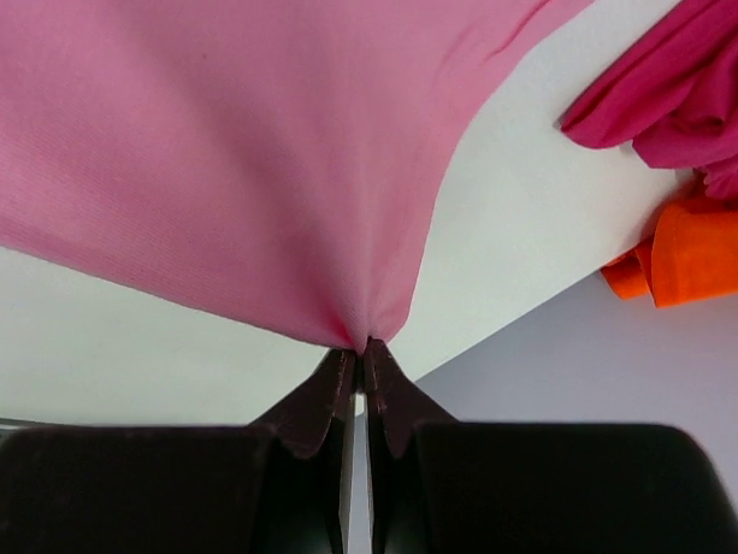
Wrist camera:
the point at (479, 377) observed depth: 42.0 centimeters.
more distant: the point at (429, 166) or the point at (427, 405): The point at (429, 166).
closer to viewer the point at (703, 47) vs the point at (175, 208): The point at (175, 208).
